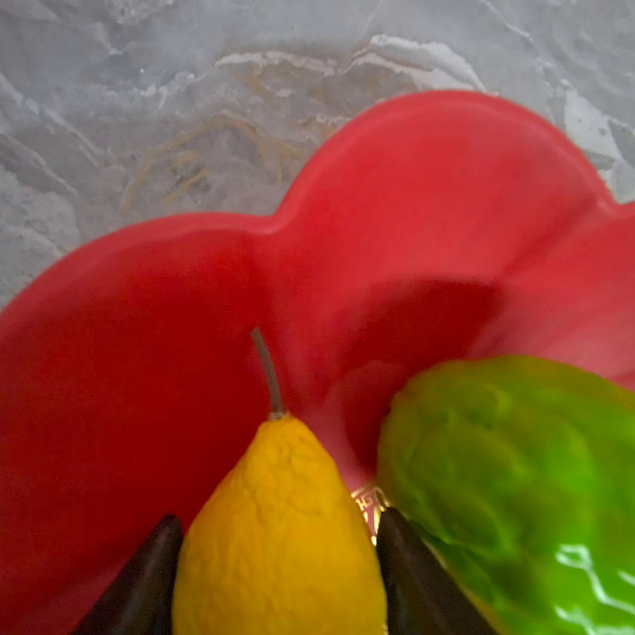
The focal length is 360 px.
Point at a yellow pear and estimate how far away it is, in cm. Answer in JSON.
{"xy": [271, 577], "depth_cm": 7.0}
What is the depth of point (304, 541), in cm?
7.3
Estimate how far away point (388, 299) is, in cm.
11.0
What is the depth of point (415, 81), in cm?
13.3
